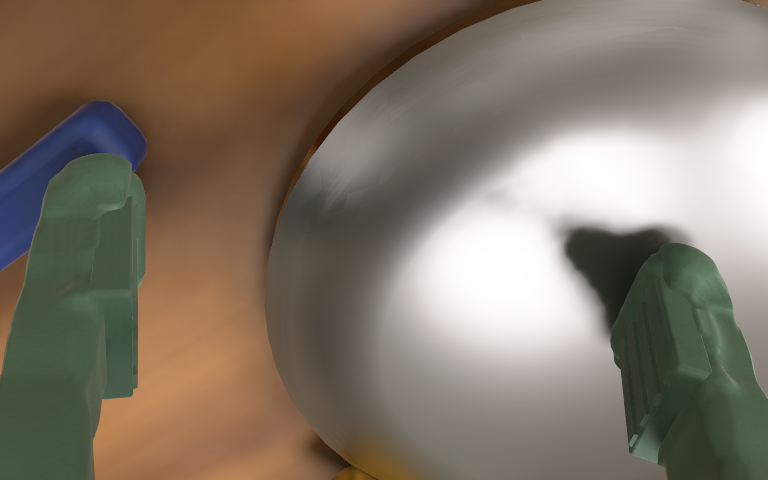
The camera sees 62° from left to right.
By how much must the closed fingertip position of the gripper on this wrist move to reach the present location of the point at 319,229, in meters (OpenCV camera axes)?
(-0.016, -0.006, 0.002)

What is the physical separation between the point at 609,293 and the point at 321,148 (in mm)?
71

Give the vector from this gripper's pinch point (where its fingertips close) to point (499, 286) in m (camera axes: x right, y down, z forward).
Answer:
(0.023, 0.006, 0.004)

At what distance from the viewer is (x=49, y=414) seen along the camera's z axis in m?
0.073

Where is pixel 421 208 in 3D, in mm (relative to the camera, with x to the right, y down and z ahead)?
(8, -6, 131)

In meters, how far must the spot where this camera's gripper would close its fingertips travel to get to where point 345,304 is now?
0.018

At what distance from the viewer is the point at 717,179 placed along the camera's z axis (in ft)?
0.423

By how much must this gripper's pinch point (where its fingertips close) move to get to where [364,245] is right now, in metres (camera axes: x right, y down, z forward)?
(-0.007, -0.003, 0.001)

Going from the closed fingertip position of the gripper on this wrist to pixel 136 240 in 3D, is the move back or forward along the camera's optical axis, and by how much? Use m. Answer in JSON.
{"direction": "back", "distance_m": 0.028}

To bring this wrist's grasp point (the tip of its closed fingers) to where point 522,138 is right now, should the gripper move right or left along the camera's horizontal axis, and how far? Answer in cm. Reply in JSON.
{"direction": "right", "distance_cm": 2.5}

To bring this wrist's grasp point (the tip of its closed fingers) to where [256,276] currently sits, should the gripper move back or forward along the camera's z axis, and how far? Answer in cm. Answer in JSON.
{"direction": "forward", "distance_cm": 2.4}

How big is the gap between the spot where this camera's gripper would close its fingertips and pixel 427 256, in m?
0.007

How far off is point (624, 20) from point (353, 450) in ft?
0.403

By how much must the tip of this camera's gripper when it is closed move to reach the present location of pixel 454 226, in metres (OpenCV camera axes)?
(0.012, -0.007, -0.004)

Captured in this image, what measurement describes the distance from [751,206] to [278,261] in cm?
10.2

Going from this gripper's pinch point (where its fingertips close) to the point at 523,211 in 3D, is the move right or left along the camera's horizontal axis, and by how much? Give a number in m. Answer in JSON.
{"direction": "right", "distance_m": 0.026}

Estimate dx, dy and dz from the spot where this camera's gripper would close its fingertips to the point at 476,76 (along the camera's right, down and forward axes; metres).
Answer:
(0.015, -0.035, -0.014)

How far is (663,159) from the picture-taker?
0.126m

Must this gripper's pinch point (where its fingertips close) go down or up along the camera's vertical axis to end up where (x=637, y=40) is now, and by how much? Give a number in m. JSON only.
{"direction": "up", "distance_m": 0.041}

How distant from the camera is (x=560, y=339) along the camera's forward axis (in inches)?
5.84
